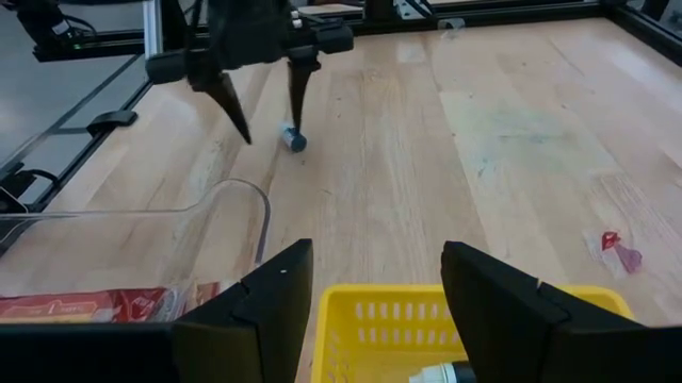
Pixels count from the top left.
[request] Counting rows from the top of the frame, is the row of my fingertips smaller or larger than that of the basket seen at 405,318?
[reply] Smaller.
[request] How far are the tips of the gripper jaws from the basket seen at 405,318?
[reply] Roughly 108 millimetres.
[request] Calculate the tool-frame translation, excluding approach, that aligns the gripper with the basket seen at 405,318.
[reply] Right 25 millimetres, down 82 millimetres.
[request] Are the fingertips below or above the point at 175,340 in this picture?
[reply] Above.
